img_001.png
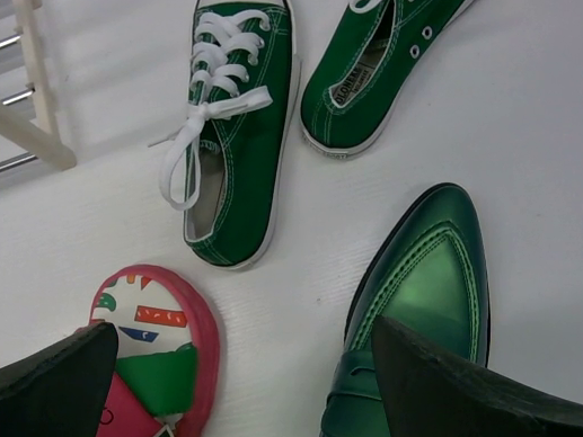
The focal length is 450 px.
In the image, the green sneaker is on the right.
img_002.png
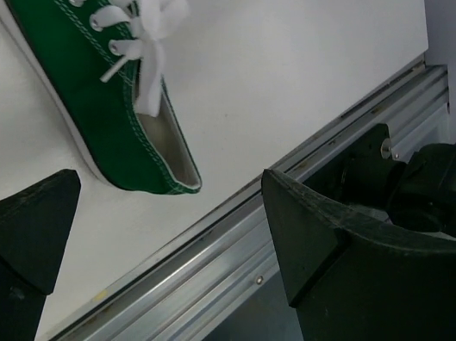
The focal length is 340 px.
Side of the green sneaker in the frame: left.
